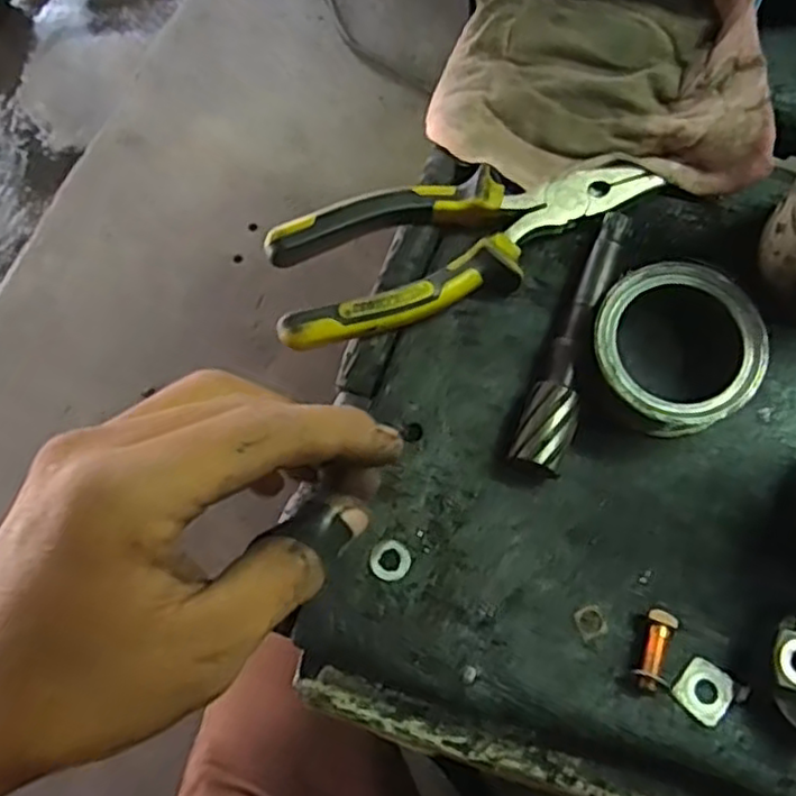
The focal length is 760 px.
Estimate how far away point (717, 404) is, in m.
0.285
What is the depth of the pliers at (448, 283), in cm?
32.1
